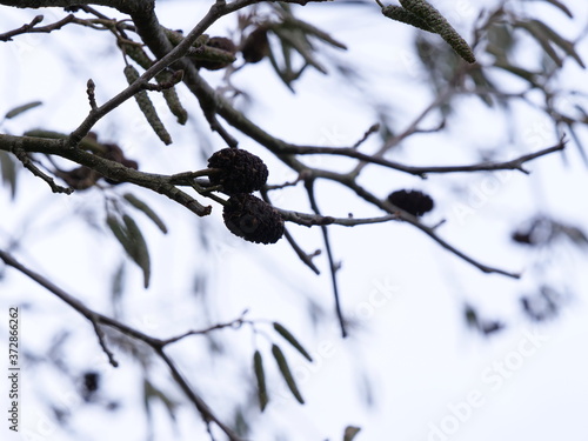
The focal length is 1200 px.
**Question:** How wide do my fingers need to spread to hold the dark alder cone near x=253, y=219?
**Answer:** about 10 millimeters

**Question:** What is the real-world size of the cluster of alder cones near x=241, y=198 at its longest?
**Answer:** about 26 millimeters

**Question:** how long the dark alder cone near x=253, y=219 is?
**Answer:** about 16 millimeters

